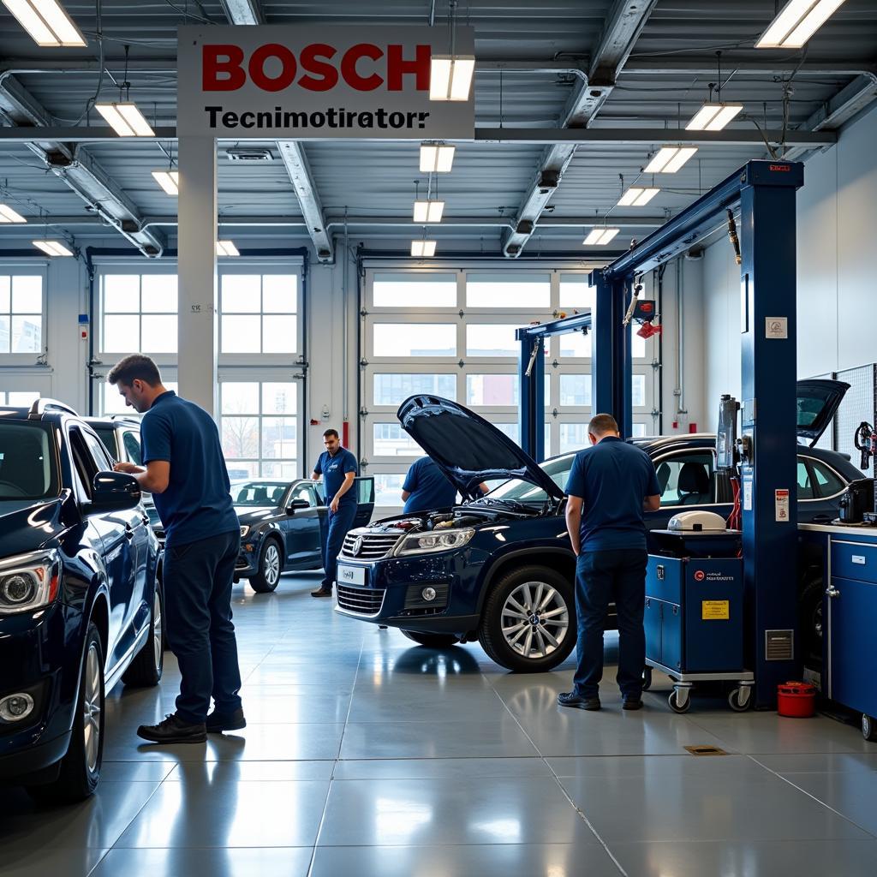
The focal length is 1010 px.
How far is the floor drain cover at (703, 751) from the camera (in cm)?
492.6
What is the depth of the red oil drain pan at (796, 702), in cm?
567.2
